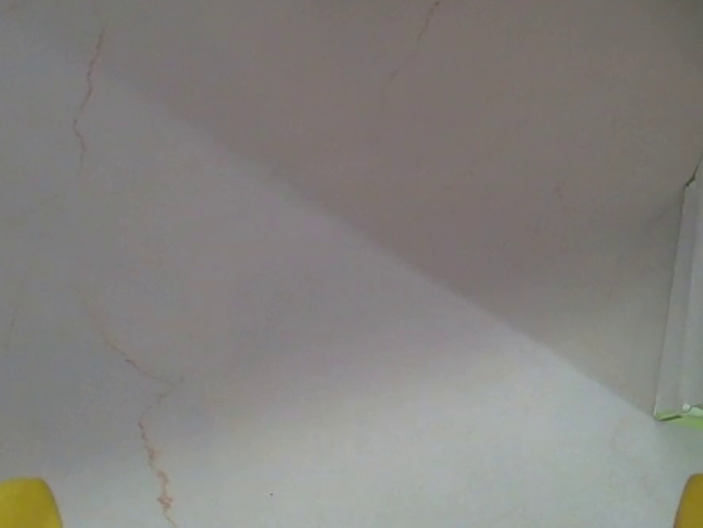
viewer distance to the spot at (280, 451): 28.3 centimetres.
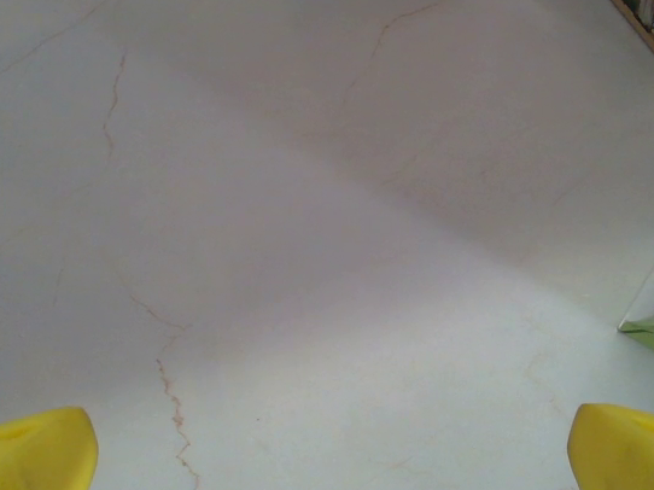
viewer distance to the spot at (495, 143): 29.1 centimetres.
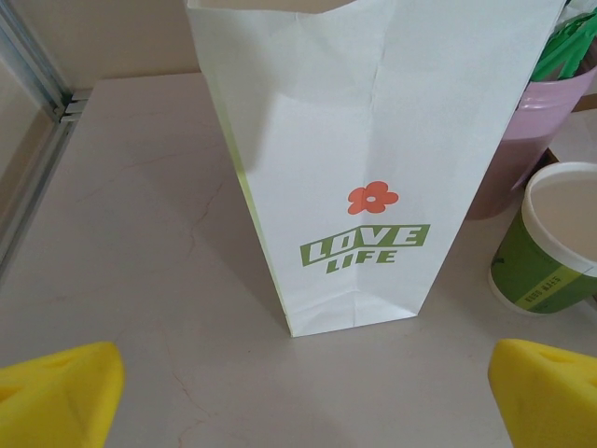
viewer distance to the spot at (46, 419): 6.8 centimetres.
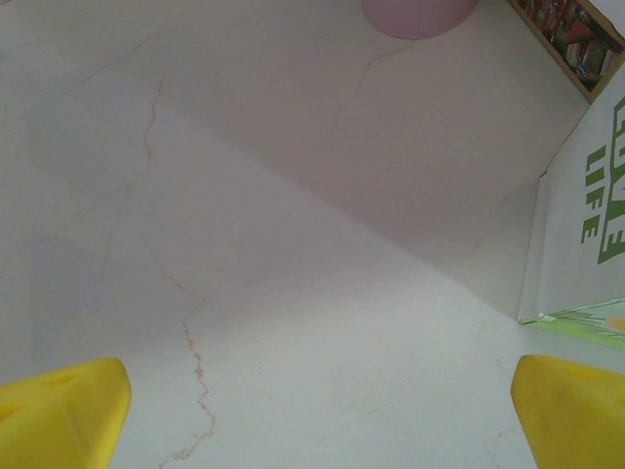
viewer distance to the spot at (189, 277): 31.6 centimetres.
